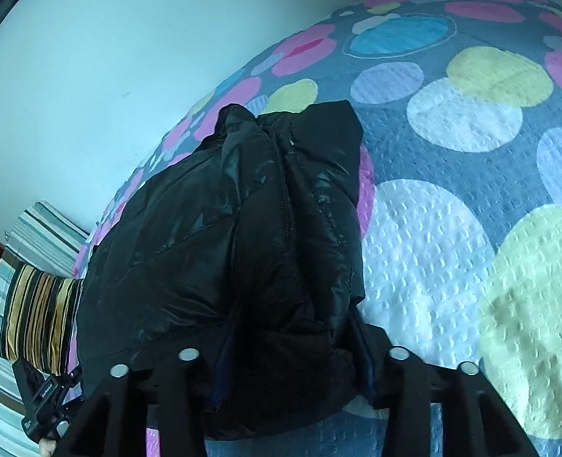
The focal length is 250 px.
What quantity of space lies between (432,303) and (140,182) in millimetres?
655

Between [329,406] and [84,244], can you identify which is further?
[84,244]

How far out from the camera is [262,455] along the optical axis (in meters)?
0.094

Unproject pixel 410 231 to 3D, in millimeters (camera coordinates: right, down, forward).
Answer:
(64, 1, 112)

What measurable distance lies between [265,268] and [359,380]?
6.0cm

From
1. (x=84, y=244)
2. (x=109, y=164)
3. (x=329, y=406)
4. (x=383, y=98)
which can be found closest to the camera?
(x=329, y=406)

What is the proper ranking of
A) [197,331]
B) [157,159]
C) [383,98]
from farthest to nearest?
[157,159] > [383,98] > [197,331]

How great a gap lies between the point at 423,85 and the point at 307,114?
103 millimetres

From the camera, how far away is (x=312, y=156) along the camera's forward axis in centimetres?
13.2

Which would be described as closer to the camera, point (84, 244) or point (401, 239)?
point (401, 239)

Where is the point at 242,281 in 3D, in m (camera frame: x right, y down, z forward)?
(-0.017, 0.023, 0.107)

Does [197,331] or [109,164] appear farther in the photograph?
[109,164]

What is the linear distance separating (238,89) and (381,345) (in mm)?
467

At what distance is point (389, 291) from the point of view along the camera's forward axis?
4.11 inches

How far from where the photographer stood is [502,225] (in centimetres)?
8.0

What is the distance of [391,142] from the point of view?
0.145m

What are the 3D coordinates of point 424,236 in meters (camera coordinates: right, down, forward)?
(0.069, 0.003, 0.105)

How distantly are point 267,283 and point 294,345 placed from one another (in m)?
0.028

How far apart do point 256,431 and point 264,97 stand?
0.359 meters

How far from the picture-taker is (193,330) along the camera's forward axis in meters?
0.105

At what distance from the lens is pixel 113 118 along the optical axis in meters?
0.584

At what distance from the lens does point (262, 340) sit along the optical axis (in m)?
0.097

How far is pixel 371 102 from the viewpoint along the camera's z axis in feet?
0.586
